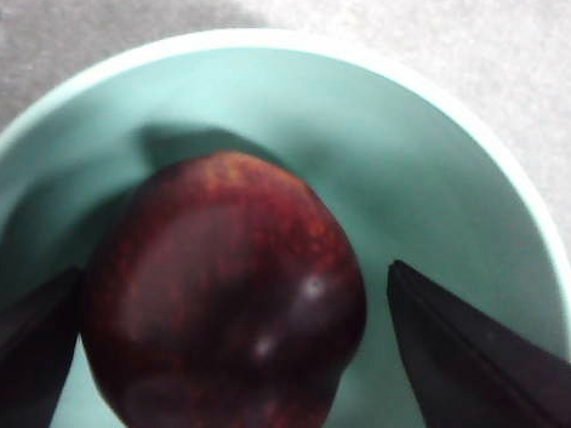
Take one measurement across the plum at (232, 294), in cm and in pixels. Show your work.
Physical size ~ 5.5 cm
Endpoints: (87, 294), (365, 294)
Apparent size = 365 - 87 = 278 px
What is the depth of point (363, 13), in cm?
16.3
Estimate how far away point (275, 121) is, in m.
0.14
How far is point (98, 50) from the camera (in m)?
0.15
